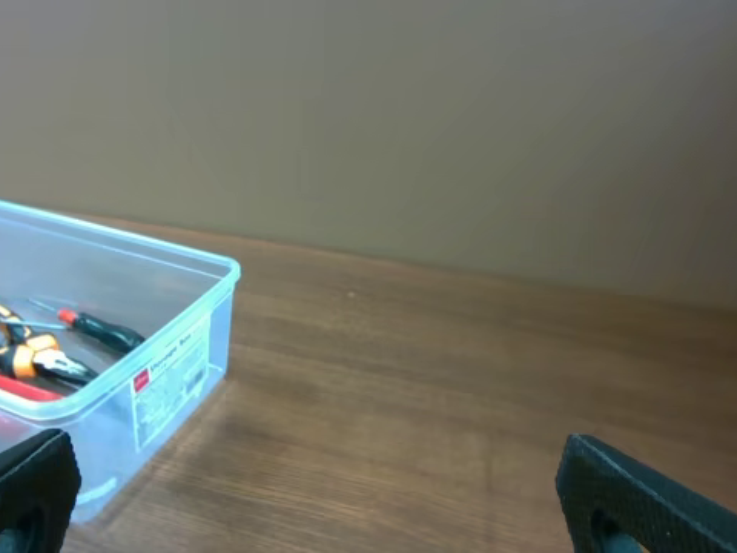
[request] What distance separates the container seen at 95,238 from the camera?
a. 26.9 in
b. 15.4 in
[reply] b
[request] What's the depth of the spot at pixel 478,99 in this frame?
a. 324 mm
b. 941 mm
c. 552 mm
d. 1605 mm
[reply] c
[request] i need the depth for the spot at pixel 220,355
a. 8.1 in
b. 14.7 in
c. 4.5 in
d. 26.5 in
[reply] b
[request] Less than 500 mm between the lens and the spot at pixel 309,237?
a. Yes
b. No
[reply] b
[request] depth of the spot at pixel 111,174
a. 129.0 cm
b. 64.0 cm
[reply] b
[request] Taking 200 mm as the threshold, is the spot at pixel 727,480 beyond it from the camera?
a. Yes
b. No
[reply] a
